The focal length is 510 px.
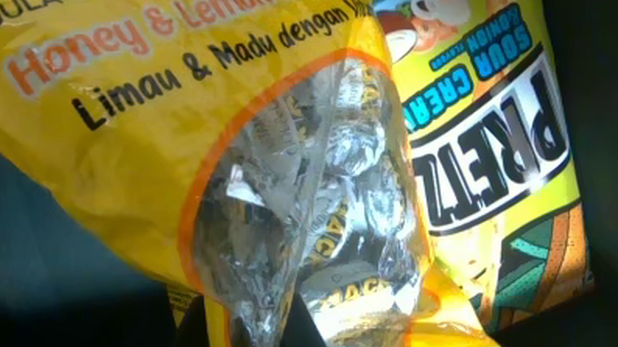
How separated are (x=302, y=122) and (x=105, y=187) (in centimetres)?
3.6

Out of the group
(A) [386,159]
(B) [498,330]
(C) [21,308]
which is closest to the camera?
(A) [386,159]

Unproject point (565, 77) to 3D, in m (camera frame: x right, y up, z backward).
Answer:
(0.079, 0.030, -0.168)

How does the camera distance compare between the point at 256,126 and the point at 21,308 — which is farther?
the point at 21,308

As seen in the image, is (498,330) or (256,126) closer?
(256,126)

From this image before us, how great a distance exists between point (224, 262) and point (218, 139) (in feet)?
0.06

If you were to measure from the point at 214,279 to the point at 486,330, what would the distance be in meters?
0.12

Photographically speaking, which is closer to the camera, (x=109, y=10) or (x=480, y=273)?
(x=109, y=10)

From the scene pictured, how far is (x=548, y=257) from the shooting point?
0.577ft

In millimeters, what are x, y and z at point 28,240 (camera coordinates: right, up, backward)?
(-88, -21, -150)

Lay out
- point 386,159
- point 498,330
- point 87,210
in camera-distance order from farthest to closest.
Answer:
point 498,330 → point 386,159 → point 87,210

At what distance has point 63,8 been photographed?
71mm

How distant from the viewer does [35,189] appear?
148mm

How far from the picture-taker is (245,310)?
0.243 ft

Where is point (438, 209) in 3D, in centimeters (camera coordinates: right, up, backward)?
(3.7, -1.0, -15.3)

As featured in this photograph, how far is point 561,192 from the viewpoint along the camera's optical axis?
0.568 feet

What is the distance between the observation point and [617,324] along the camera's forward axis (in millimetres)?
169

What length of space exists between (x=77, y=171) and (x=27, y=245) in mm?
101

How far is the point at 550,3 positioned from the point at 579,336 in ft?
0.33

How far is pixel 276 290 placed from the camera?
0.08 metres

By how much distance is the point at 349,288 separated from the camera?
4.29 inches

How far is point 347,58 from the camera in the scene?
99 millimetres
